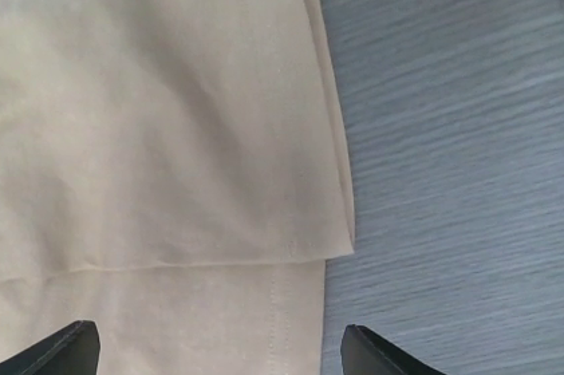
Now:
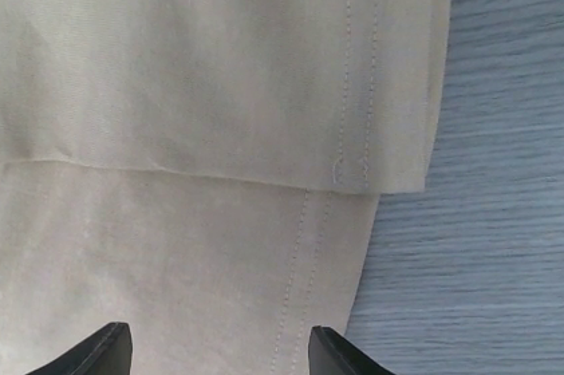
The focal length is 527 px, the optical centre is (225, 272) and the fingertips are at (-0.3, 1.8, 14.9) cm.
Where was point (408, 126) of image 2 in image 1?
[333, 209]
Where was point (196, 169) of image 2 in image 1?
[190, 261]
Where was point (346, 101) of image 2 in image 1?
[287, 199]
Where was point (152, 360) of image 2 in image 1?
out of view
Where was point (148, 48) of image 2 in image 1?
[145, 184]
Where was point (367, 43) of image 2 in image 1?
[294, 161]
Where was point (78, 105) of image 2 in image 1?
[98, 228]
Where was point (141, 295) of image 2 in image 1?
[161, 361]
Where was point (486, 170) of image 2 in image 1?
[395, 232]
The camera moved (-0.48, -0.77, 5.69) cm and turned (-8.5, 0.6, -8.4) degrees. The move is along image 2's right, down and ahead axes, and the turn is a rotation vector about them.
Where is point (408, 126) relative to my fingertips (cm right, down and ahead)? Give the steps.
Match in image 1: (333, 209)
Lens distortion: small
Corrected for the turn = (333, 209) rotated by (8.5, -0.6, 8.4) degrees = (344, 145)
Disparity in x = 344 − 408 = -64 px
Pixels from centre = 344 − 225 = 119 px
Depth = (focal length × move right − pixels from centre × move ahead) / disparity = (527 × (-0.48) − 119 × 5.69) / (-64) = (-252.96 − 677.11) / (-64) = -930.07 / (-64) = 14.5 cm
Right of the camera = (x − centre x) × depth / focal length = (408 − 225) × 14.5 / 527 = 5.0 cm
Down from the camera = (y − centre y) × depth / focal length = (126 − 272) × 14.5 / 527 = -4.0 cm
Offset = (right, down, depth) − fingertips = (5.0, -4.0, 14.5) − (-0.3, 1.8, 14.9) = (5.3, -5.8, -0.4) cm
Would closing now pinch that exact spot? no
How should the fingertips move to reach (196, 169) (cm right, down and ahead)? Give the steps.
Match in image 1: (190, 261)
Lens distortion: small
Corrected for the turn = (190, 261) rotated by (8.5, -0.6, 8.4) degrees = (192, 177)
Disparity in y = 177 − 169 = 8 px, too small to triangulate
Depth by eye ≈ 16.5 cm
Right of the camera = (x − centre x) × depth / focal length = (196 − 225) × 16.5 / 527 = -0.9 cm
Down from the camera = (y − centre y) × depth / focal length = (169 − 272) × 16.5 / 527 = -3.2 cm
Offset = (right, down, depth) − fingertips = (-0.9, -3.2, 16.5) − (-0.3, 1.8, 14.9) = (-0.6, -5.0, 1.6) cm
Would closing now pinch that exact spot? no
